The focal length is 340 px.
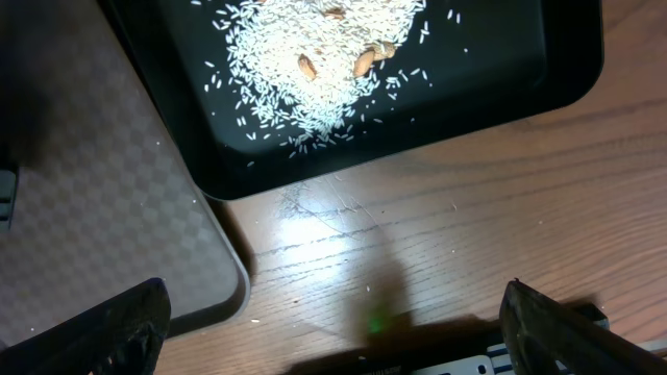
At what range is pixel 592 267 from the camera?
29.4 centimetres

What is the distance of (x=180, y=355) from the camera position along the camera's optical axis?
347mm

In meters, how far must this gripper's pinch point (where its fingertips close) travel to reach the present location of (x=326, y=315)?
0.244

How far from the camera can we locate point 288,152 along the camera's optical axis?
268 mm

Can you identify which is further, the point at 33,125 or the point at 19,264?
the point at 19,264

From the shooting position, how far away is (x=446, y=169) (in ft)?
0.885

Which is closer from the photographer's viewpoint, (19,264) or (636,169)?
(636,169)

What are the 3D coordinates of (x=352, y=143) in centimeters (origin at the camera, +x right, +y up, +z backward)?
(1.7, 3.3, -26.1)

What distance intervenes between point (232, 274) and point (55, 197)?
0.546 feet

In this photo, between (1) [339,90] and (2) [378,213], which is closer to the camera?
(1) [339,90]

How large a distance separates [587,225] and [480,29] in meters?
0.187

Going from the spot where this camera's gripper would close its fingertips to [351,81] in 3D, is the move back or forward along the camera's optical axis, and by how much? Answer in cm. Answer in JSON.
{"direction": "forward", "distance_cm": 15.1}

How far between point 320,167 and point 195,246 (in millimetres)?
143

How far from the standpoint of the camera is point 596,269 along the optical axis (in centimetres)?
29.5

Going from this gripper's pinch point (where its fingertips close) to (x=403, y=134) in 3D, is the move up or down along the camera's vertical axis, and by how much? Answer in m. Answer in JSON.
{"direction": "up", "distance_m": 0.073}

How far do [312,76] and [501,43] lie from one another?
0.135 metres

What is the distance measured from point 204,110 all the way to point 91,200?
135mm

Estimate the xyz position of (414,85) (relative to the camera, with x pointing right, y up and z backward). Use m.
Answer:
(0.061, 0.073, -0.247)

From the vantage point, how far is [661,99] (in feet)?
0.804

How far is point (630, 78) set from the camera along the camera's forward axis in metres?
0.241

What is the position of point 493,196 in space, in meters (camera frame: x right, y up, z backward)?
(0.134, -0.008, -0.276)

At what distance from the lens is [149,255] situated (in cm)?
30.7

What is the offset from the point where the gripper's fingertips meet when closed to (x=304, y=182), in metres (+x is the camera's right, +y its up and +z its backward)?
(-0.021, 0.038, -0.184)

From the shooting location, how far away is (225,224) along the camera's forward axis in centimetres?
29.4

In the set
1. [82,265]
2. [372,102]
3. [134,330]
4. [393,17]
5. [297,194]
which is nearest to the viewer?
[134,330]

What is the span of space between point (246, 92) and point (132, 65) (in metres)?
0.085

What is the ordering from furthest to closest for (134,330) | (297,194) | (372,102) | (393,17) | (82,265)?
(82,265), (297,194), (372,102), (393,17), (134,330)
